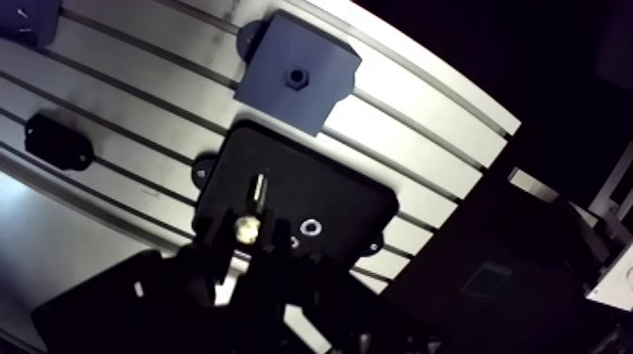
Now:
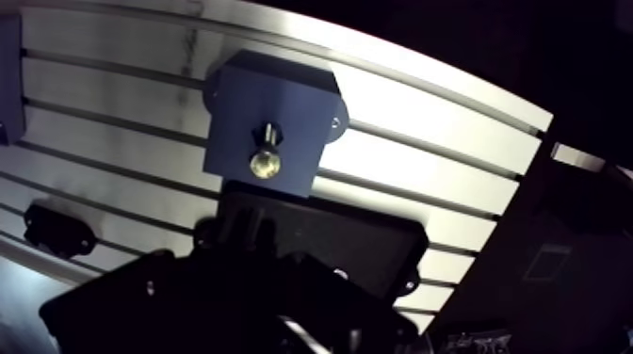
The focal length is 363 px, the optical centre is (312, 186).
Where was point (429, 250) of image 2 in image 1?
[395, 218]
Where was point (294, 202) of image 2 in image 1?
[294, 148]
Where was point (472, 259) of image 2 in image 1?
[430, 234]
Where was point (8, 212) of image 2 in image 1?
[8, 119]
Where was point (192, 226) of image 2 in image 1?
[193, 157]
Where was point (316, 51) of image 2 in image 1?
[340, 25]
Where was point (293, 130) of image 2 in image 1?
[316, 80]
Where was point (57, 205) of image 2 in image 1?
[64, 118]
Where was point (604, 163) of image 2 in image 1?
[557, 196]
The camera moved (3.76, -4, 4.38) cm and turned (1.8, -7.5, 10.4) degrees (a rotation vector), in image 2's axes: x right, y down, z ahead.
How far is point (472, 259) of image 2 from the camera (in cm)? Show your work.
Same point in image 1: (430, 234)
Lens distortion: too large to triangulate
Depth by eye ≈ 37.3 cm
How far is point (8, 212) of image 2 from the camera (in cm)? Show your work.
Same point in image 1: (8, 119)
Lens distortion: too large to triangulate
Depth by eye ≈ 33.5 cm
